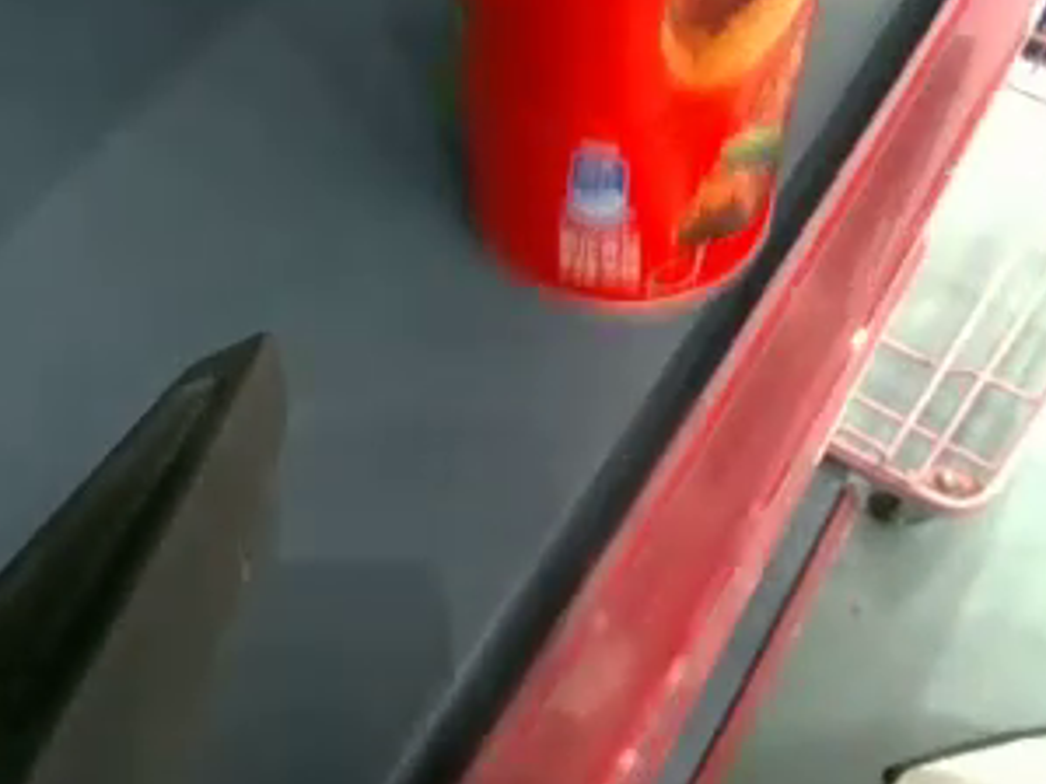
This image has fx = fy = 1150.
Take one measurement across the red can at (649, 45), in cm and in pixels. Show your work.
Physical size ~ 5.8 cm
Opposite edges: (463, 45), (802, 45)
Size in the image = 802 - 463 = 339 px
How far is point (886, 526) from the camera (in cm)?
124.3
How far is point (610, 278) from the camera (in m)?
0.229
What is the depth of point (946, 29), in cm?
28.1
